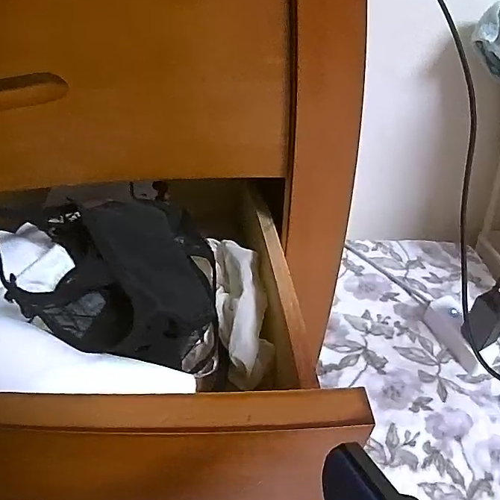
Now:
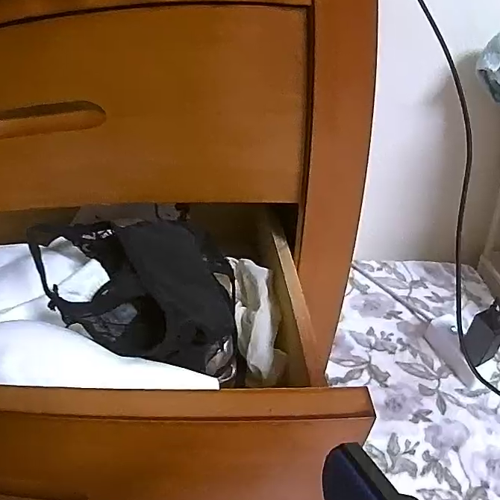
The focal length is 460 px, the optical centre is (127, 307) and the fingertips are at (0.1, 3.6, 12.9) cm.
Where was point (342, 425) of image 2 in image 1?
[336, 432]
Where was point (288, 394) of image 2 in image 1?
[277, 397]
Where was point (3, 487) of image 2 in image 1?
out of view
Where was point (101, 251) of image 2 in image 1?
[67, 236]
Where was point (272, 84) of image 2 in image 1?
[251, 47]
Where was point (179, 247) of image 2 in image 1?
[151, 229]
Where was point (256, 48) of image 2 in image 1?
[231, 8]
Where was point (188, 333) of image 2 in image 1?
[160, 324]
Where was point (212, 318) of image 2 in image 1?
[186, 307]
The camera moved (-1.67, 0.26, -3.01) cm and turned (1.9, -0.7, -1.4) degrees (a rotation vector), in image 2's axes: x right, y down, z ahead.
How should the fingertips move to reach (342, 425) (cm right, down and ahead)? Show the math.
Same point in image 1: (336, 432)
Lens distortion: large, but it mostly cancels out here
Corrected for the turn = (336, 432) rotated by (-1.9, 0.7, 1.4) degrees = (342, 455)
Parallax in y = 455 - 425 = 30 px
Pixels from centre = 455 - 307 = 148 px
Depth = (focal length × move down - pixels from centre × move ahead) / parallax = (460 × 0.26 - 148 × (-3.01)) / 30 = (119.6 - (-445.48)) / 30 = 565.08 / 30 = 18.8 cm
Right of the camera ≈ 9.8 cm
Down from the camera ≈ 5.4 cm
Offset = (right, down, depth) - fingertips = (9.8, 5.4, 18.8) - (0.1, 3.6, 12.9) = (9.7, 1.8, 5.9) cm
Would closing now pinch that exact spot? no
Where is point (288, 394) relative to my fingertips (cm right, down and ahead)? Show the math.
Same point in image 1: (277, 397)
Lens distortion: large, but it mostly cancels out here
Corrected for the turn = (277, 397) rotated by (-1.9, 0.7, 1.4) degrees = (282, 417)
Parallax in y = 417 - 394 = 23 px
Pixels from centre = 417 - 307 = 110 px
Depth = (focal length × move down - pixels from centre × move ahead) / parallax = (460 × 0.26 - 110 × (-3.01)) / 23 = (119.6 - (-331.1)) / 23 = 450.7 / 23 = 19.6 cm
Right of the camera ≈ 7.3 cm
Down from the camera ≈ 3.9 cm
Offset = (right, down, depth) - fingertips = (7.3, 3.9, 19.6) - (0.1, 3.6, 12.9) = (7.2, 0.3, 6.7) cm
Would closing now pinch that exact spot? no
